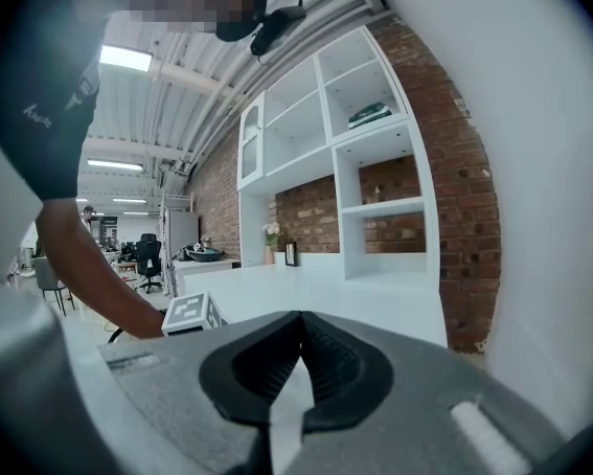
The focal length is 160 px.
[request] Give me the depth of the shelves at x=373, y=174. Answer in centimeters. Round it. Number only.
[reply] 73
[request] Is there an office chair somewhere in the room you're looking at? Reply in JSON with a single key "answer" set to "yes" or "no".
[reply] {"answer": "yes"}
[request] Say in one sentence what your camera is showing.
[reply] A black and grey gripper points toward a white desk with a tall shelving unit against a brick wall, while a person in a dark shirt stands at the left.
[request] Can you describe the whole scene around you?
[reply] My gripper is in the foreground, facing a white desk with mostly empty white shelves above it and flowers in a vase on top, set against a red brick wall. On the left, a person in a dark short-sleeved top has an arm reaching down near a white cube with black markings. Behind them is a large open workspace with chairs, ceiling lights and exposed pipes overhead.
